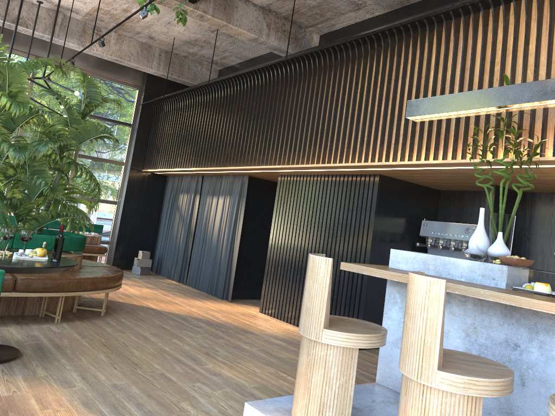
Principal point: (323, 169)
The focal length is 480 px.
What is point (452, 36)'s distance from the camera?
185 inches

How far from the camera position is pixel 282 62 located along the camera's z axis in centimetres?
661

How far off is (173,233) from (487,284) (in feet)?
24.3

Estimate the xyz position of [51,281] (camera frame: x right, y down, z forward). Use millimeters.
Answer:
(-2700, 1111, 4776)

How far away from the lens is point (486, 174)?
470 centimetres

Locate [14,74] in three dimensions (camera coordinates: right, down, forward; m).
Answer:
(-3.47, -1.07, 5.41)

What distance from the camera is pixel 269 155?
21.6ft

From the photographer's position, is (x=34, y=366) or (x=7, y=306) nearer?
(x=34, y=366)

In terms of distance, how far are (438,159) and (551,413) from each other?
9.48 feet

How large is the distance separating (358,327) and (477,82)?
2.57m

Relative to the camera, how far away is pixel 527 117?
13.0 feet

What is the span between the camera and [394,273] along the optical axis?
11.0ft

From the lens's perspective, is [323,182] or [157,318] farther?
[323,182]

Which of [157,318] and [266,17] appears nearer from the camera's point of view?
[157,318]

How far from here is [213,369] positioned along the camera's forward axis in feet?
13.3

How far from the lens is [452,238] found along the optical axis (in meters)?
5.61

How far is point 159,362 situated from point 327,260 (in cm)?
218

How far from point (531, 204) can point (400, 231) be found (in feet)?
5.05

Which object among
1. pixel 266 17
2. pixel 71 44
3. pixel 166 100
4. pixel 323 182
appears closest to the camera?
pixel 323 182

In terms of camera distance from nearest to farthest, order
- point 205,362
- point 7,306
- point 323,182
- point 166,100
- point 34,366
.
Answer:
point 34,366 < point 205,362 < point 7,306 < point 323,182 < point 166,100

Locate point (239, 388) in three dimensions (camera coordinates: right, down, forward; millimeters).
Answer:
(-641, 1678, 3683)

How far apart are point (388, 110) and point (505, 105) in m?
1.86

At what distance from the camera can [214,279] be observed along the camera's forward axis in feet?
26.2
